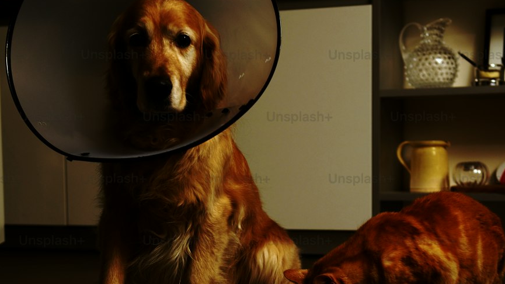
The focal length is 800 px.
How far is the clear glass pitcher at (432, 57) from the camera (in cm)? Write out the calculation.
Edges: (437, 19), (437, 87)
True size ≈ 32.9 cm
Apparent size = 87 - 19 = 68 px
Depth = focal length · true size / apparent size = 800 · 32.9 / 68 = 387.1 cm
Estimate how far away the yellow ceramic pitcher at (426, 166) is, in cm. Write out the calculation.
Edges: (398, 160), (448, 160)
True size ≈ 23.9 cm
Apparent size = 448 - 398 = 50 px
Depth = focal length · true size / apparent size = 800 · 23.9 / 50 = 382.4 cm
